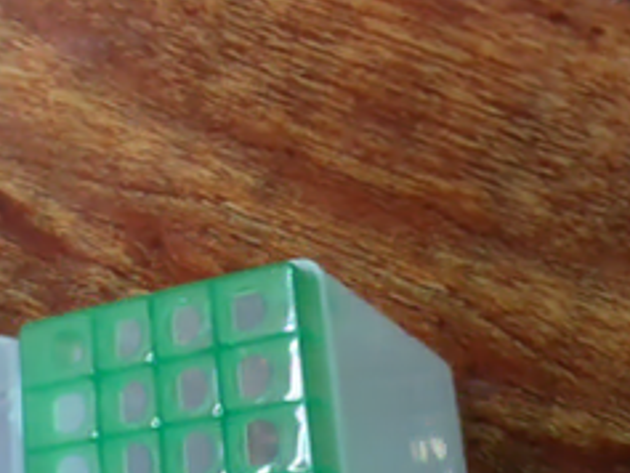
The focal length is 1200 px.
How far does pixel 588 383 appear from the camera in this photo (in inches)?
16.95

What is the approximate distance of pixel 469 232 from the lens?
1.439 ft

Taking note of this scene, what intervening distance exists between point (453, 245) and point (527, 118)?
0.174 feet

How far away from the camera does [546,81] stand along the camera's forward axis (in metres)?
0.440

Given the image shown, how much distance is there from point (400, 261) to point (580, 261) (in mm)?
65

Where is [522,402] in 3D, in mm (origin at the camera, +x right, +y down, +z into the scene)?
(75, 60, 432)

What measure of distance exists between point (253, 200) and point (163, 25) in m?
0.075

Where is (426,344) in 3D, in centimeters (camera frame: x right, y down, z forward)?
(4.1, 3.9, 43.6)

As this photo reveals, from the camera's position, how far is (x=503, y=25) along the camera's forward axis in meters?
0.443

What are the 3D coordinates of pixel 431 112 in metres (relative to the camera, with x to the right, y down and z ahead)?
(0.043, -0.045, 0.442)

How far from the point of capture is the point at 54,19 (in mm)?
460

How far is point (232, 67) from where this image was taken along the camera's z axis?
452 millimetres

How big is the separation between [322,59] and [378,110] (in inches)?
1.11

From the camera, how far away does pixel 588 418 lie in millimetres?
429

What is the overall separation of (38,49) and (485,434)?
22.1 cm

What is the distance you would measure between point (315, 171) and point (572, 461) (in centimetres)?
14.0

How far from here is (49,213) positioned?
0.454m

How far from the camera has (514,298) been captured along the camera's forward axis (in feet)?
1.429
